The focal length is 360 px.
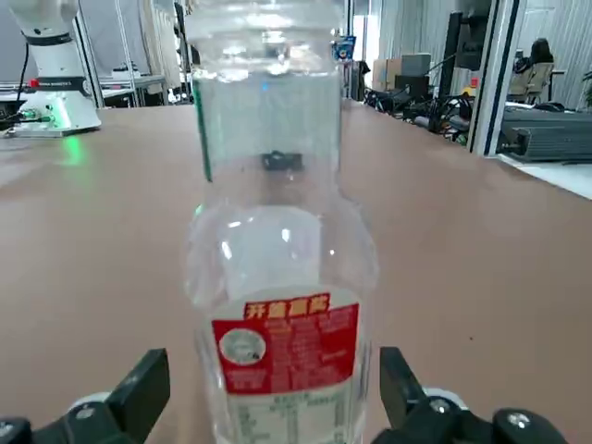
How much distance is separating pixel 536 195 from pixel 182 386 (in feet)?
1.697

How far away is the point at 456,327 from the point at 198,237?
219mm

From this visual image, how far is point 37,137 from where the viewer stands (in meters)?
0.985

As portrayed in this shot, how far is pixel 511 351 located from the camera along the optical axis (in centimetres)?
23.6

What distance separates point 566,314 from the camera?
0.268m

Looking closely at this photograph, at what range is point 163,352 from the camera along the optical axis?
148mm

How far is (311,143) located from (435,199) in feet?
1.427

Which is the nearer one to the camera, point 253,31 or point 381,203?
point 253,31

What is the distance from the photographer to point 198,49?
0.092 m

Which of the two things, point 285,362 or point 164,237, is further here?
point 164,237

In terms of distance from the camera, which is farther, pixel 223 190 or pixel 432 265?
pixel 432 265

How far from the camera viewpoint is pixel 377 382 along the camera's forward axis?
21.5 cm

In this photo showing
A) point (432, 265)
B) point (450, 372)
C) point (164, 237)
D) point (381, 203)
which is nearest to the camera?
point (450, 372)

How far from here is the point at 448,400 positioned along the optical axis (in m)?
0.111

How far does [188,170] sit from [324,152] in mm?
582

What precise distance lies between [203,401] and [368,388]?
0.096 metres

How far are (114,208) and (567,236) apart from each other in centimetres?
55.2

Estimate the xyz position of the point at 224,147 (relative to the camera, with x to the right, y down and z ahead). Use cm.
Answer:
(-2.0, -2.1, 9.8)

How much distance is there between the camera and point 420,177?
23.12 inches

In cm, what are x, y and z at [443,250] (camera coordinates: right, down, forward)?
(14.8, 2.7, 36.2)

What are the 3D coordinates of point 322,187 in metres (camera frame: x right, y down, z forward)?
(0.008, -0.011, 0.112)

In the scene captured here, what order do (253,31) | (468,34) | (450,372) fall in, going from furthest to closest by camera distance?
(468,34)
(450,372)
(253,31)

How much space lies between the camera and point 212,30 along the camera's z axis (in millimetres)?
88
